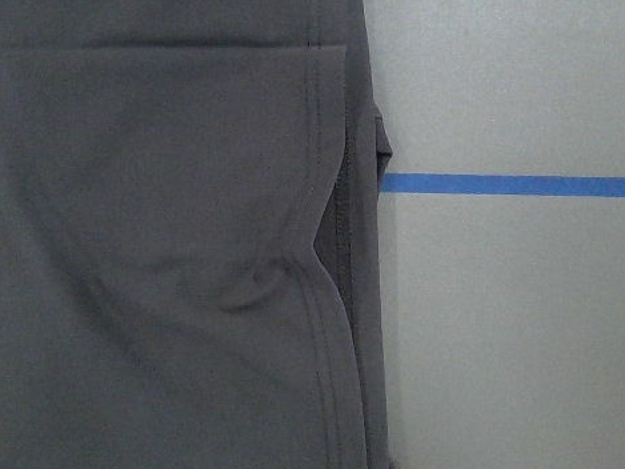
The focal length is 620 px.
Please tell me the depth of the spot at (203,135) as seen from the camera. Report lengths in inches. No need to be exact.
13

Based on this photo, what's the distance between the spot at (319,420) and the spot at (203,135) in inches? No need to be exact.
6

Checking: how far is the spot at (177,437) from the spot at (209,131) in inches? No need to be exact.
6

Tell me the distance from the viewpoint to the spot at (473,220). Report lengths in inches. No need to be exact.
12

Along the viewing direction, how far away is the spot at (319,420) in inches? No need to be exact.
12

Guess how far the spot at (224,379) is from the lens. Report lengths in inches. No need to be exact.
13

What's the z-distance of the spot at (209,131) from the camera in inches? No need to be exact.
13

